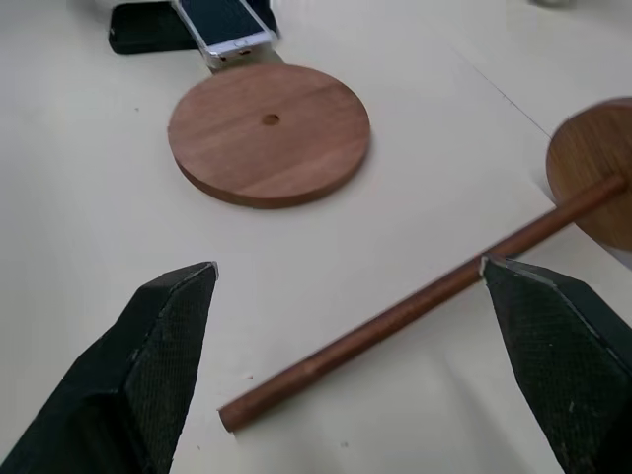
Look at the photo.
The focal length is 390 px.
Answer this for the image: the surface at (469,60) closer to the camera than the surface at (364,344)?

No

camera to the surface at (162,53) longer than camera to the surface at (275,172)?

Yes

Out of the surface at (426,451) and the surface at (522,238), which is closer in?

The surface at (426,451)

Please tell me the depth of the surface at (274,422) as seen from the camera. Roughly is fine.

Approx. 0.18 m

